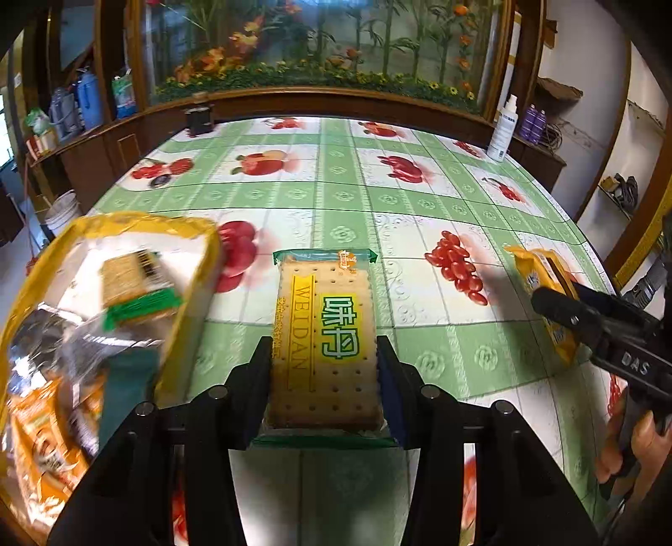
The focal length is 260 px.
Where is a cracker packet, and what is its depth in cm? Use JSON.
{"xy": [325, 370], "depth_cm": 10.2}
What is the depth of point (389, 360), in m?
0.097
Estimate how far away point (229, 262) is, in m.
0.207
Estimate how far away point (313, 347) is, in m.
0.108
